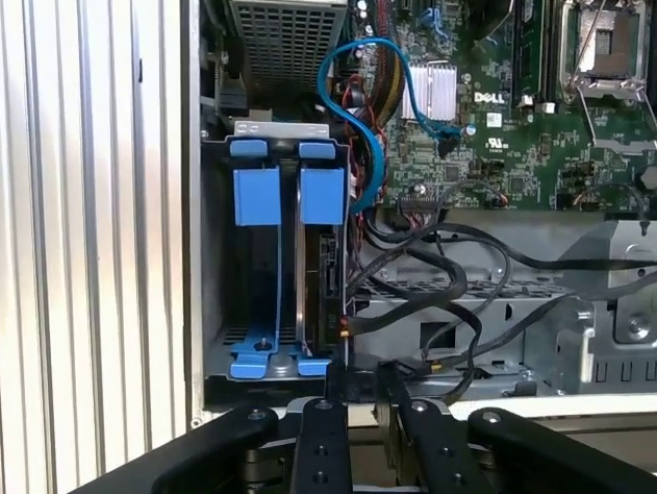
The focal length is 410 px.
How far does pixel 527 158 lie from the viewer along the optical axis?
1.153 feet

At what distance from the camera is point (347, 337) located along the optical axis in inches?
8.05

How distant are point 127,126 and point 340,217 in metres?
0.225

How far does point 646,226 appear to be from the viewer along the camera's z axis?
27.8cm

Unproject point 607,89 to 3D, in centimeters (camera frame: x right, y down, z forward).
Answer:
(23.6, -13.3, 34.7)

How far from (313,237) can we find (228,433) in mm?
119

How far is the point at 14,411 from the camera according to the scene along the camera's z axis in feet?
1.063

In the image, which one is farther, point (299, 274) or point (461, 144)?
point (461, 144)

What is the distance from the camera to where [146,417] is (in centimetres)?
33.9

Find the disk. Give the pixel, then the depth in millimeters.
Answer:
[326, 279], 204 millimeters

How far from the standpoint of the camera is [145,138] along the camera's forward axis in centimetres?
32.9

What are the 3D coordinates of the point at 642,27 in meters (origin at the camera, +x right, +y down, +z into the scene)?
(0.270, -0.189, 0.355)

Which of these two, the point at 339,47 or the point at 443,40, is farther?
the point at 443,40

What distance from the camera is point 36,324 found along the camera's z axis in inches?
12.69

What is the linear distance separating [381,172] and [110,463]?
0.322 meters

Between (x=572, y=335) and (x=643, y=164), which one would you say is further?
(x=643, y=164)

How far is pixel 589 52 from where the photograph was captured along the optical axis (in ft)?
1.146

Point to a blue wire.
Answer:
(372, 146)

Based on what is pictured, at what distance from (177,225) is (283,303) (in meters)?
0.143
